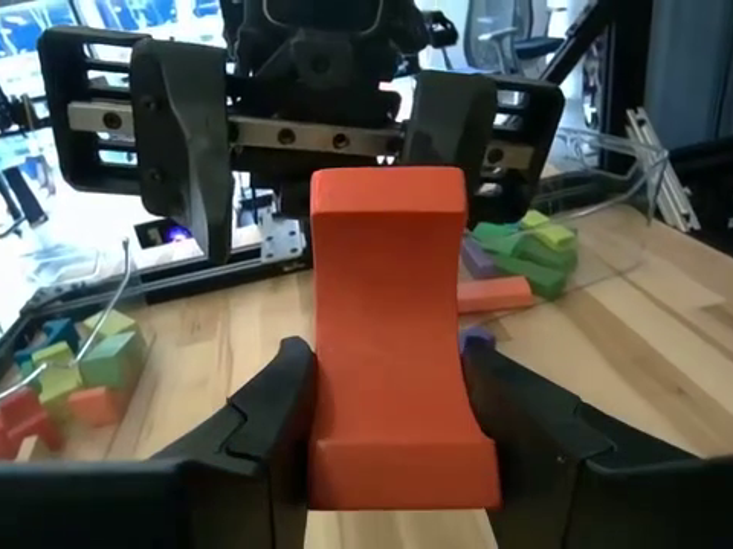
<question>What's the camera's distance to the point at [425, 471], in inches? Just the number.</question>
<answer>3.1</answer>
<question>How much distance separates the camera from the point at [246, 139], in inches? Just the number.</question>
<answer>7.0</answer>
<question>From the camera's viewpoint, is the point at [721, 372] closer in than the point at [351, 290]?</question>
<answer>no</answer>
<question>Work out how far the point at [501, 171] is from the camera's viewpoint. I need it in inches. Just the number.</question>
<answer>8.4</answer>
